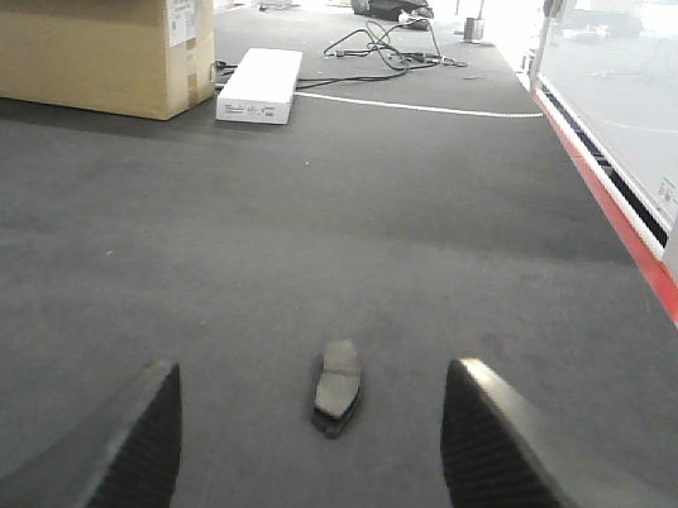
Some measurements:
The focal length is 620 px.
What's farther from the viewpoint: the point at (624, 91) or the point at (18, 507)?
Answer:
the point at (624, 91)
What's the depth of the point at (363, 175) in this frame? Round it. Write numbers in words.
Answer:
ninety-eight centimetres
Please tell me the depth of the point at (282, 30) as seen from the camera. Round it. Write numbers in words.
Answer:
two hundred forty-five centimetres
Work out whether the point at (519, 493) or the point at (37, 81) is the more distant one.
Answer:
the point at (37, 81)
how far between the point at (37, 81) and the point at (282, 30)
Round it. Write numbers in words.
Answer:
one hundred forty-four centimetres
